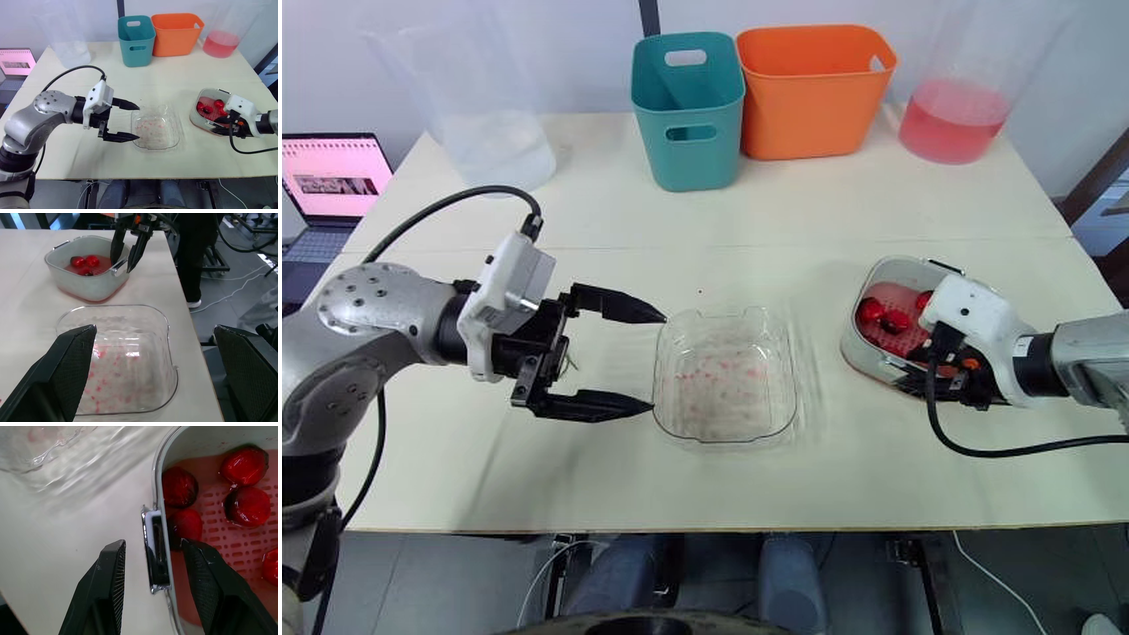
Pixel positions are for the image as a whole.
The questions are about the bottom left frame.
How far is it from the colander @ [260, 539] over to the point at [93, 576]?
A. 21in B. 6in C. 11in D. 40in
=> B
In this picture, how far from the camera is the point at [231, 443]?
A. 5in B. 8in
=> A
Need the camera-distance difference: the point at [230, 533] minus the point at [93, 576]. No need to be exact.
=> 3in.
distance from camera to the colander @ [260, 539]?
A. 19in B. 8in C. 13in D. 6in
=> D
Measure the point at [257, 455] to the point at [151, 530], straight line.
A. 2in B. 4in C. 8in
=> B
What's the range from the camera to the point at [258, 483]?
A. 9in B. 6in C. 4in D. 2in
=> B
Please tell me the depth of the point at [151, 530] as seen from the camera.
A. 2in B. 4in
=> B
